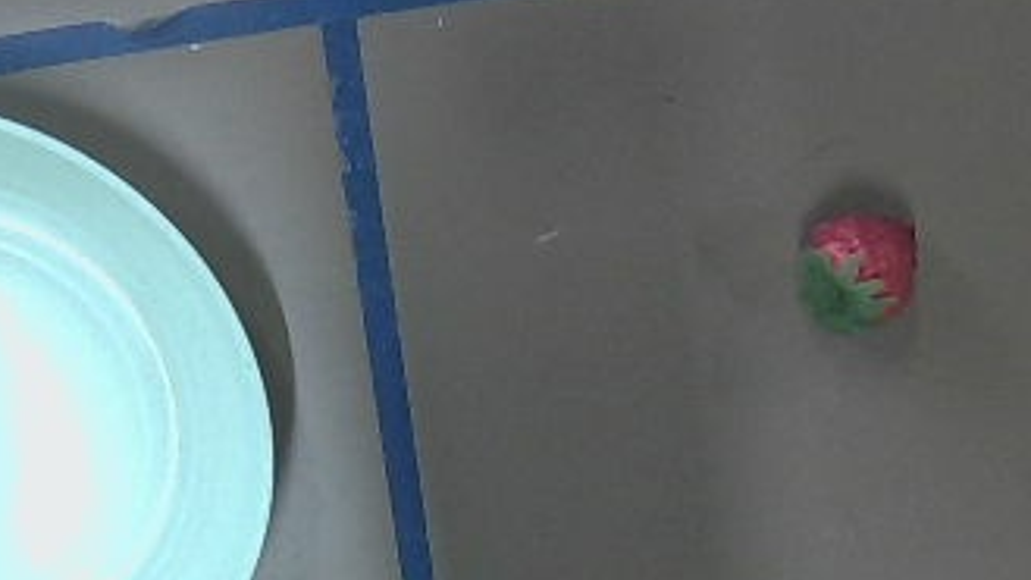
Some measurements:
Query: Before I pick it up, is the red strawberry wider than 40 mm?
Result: No.
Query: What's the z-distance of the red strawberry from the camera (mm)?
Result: 398 mm.
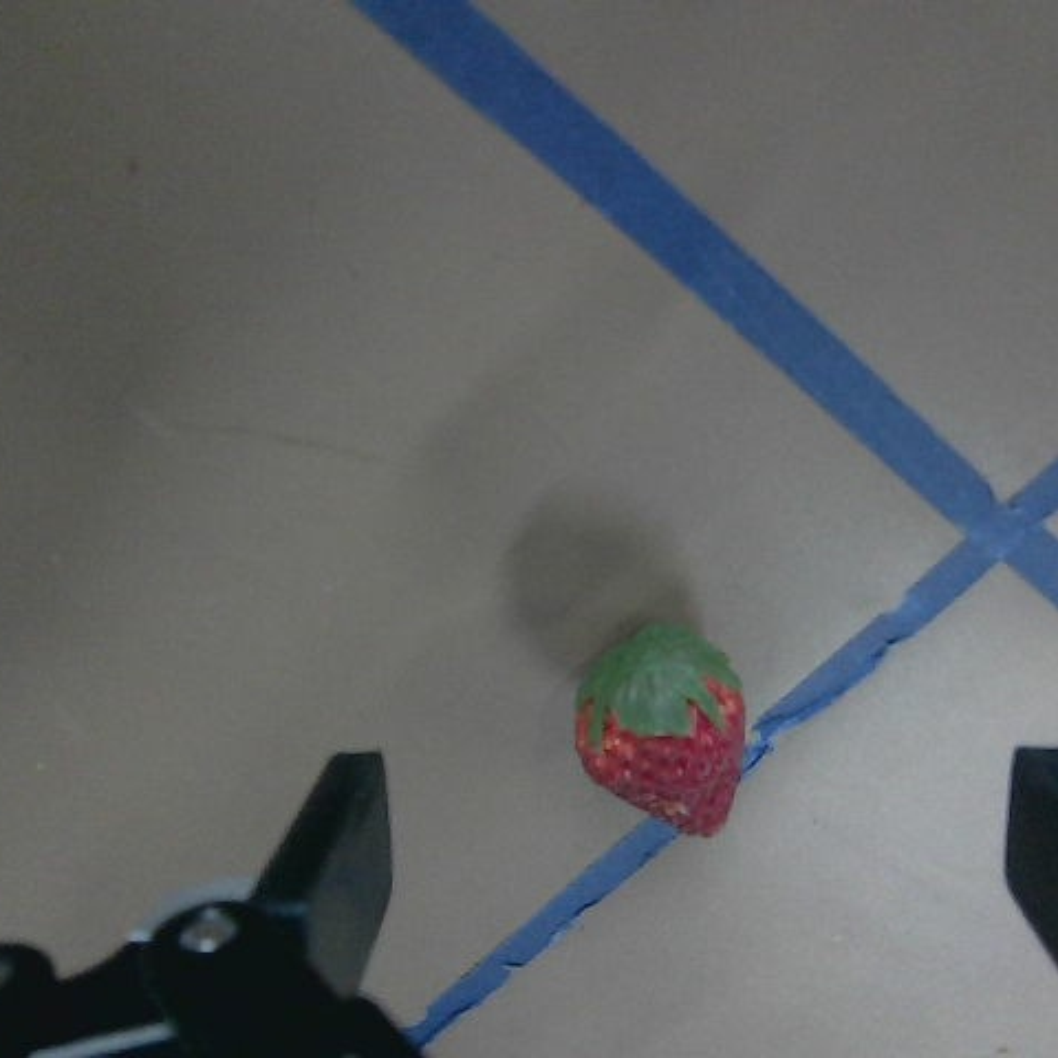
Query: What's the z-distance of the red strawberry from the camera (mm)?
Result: 172 mm.
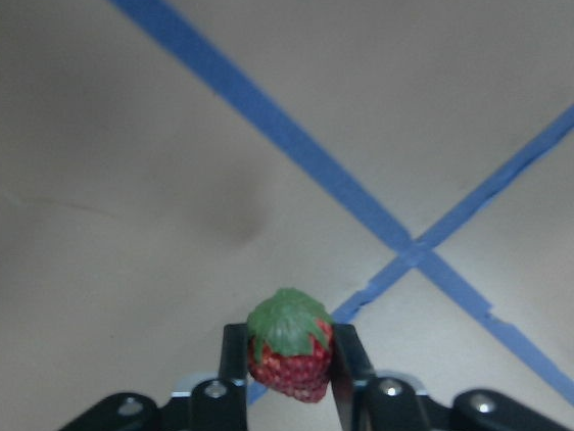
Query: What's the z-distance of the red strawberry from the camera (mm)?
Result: 140 mm.
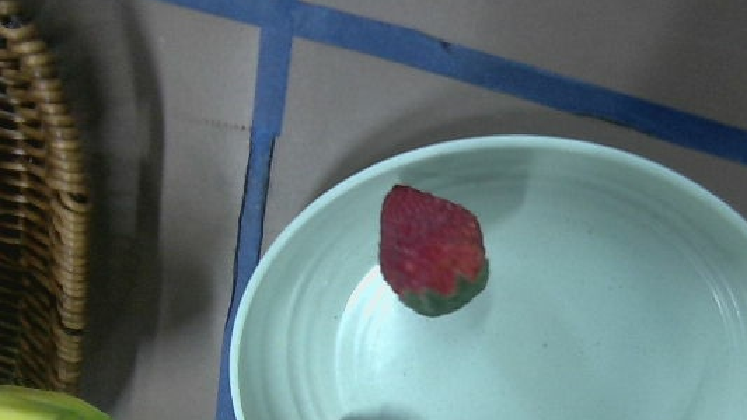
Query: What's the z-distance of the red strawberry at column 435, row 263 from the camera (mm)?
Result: 189 mm.
